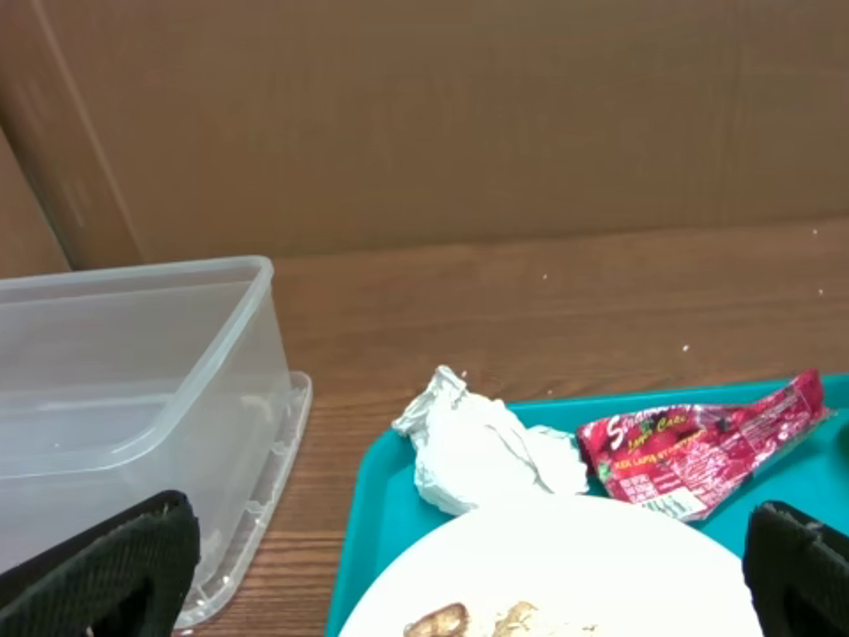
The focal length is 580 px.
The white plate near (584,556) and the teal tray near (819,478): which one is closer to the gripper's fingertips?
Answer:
white plate
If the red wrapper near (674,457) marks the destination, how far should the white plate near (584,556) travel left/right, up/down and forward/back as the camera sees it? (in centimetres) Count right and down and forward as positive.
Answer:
5.6, -3.3, 4.6
